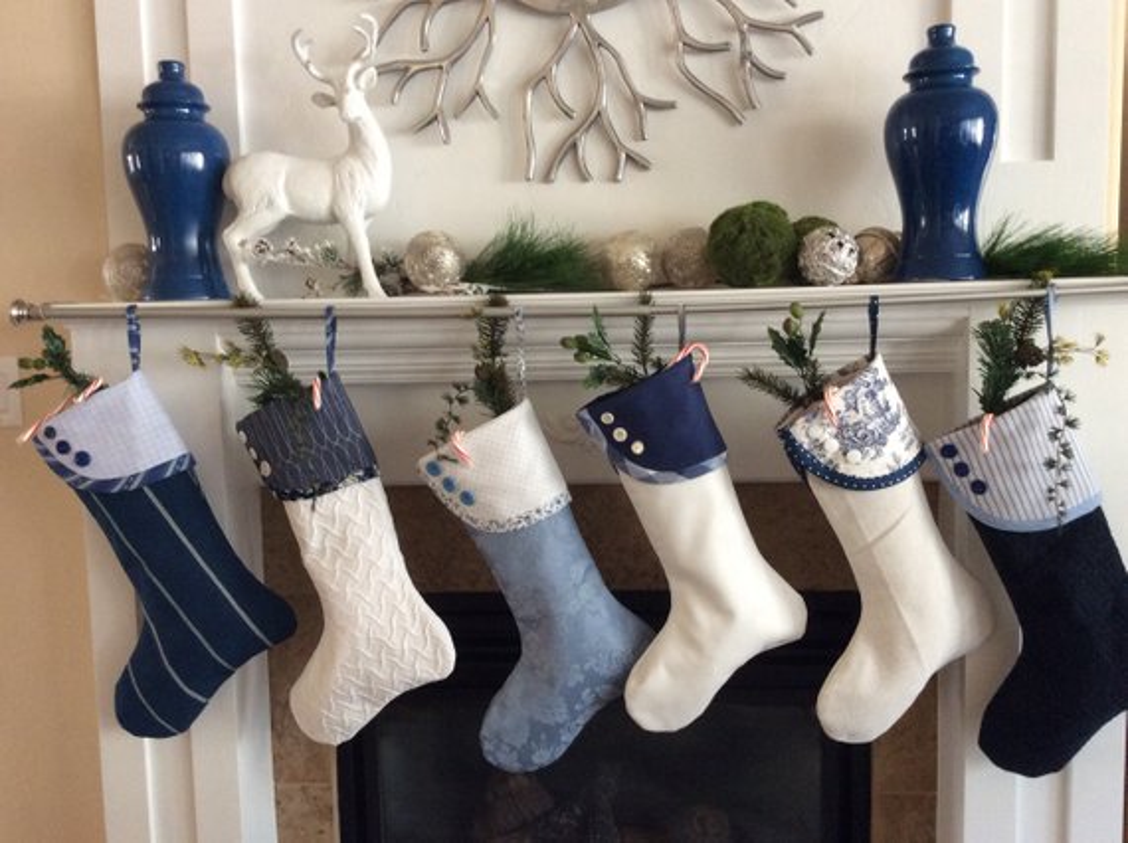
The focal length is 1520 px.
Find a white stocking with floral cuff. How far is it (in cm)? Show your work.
Pixel: (883, 553)
Endpoints: (855, 363), (907, 707)
Apparent size = sqrt((907 - 855)^2 + (707 - 363)^2) = 348 px
Real size ≈ 39.9 cm
Distance from the camera = focal length * real size / apparent size = 1520 * 39.9 / 348 = 174.3 cm
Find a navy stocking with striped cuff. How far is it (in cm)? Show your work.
Pixel: (161, 555)
Endpoints: (133, 321), (208, 697)
Apparent size = sqrt((208 - 133)^2 + (697 - 321)^2) = 383 px
Real size ≈ 46.2 cm
Distance from the camera = focal length * real size / apparent size = 1520 * 46.2 / 383 = 183.4 cm
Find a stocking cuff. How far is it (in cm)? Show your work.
Pixel: (1018, 468)
Endpoints: (929, 452), (1099, 485)
Apparent size = sqrt((1099 - 929)^2 + (485 - 452)^2) = 173 px
Real size ≈ 19.3 cm
Distance from the camera = focal length * real size / apparent size = 1520 * 19.3 / 173 = 169.6 cm
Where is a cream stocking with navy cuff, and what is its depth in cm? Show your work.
Pixel: (347, 561)
Endpoints: (327, 311), (378, 711)
Apparent size = sqrt((378 - 327)^2 + (711 - 311)^2) = 403 px
Real size ≈ 47.8 cm
Distance from the camera = focal length * real size / apparent size = 1520 * 47.8 / 403 = 180.3 cm
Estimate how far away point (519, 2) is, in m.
1.881
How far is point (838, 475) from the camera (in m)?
1.715
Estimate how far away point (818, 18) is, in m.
1.854
